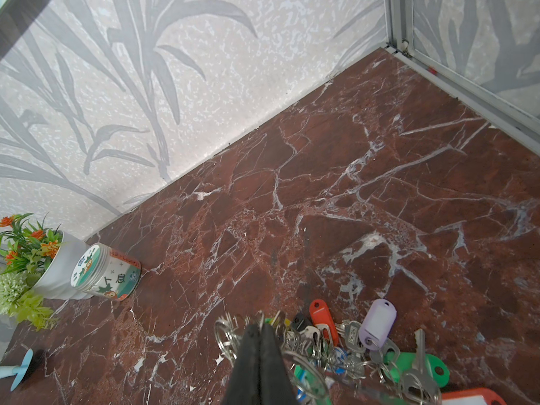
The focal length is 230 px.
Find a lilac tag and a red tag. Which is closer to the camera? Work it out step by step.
Lilac tag: pixel (378, 317), depth ≈ 20.9 cm
Red tag: pixel (322, 312), depth ≈ 25.3 cm
Compare the depths: 20.9 < 25.3
Answer: lilac tag
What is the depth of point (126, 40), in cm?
41.1
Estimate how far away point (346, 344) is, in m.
0.232
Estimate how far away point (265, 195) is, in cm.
39.7
